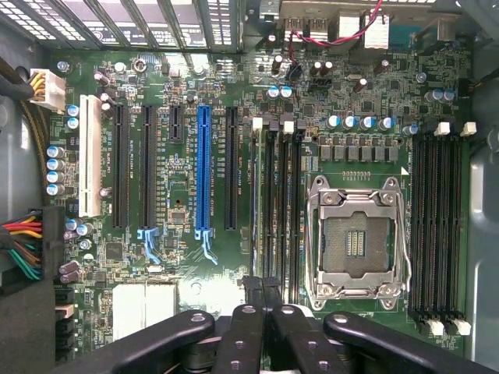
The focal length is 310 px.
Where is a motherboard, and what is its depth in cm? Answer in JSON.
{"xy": [212, 171], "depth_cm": 23.1}
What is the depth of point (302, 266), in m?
0.233
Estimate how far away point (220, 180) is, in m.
0.231
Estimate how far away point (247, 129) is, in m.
0.231
